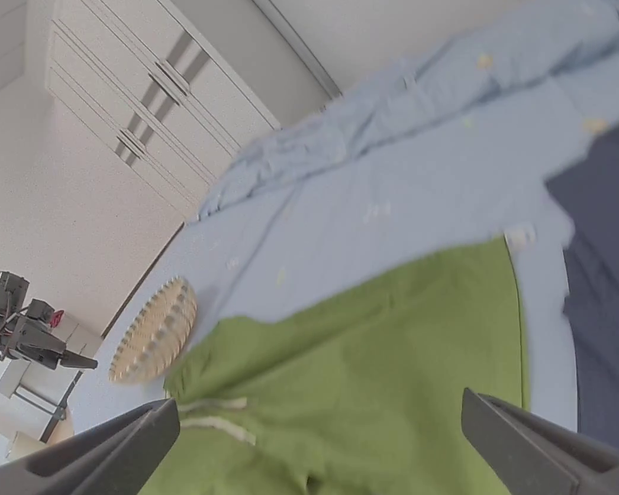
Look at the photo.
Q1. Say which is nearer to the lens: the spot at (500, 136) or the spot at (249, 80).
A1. The spot at (500, 136).

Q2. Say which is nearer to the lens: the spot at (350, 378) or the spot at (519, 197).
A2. The spot at (350, 378).

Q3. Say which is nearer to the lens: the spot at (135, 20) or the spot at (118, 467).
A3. The spot at (118, 467).

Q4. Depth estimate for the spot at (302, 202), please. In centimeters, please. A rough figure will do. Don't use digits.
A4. Seventy-one centimetres.

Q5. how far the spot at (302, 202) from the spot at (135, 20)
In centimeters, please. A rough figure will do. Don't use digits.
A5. One hundred thirty-nine centimetres.

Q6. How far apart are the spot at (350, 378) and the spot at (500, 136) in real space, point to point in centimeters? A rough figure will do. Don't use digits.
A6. Forty-one centimetres.

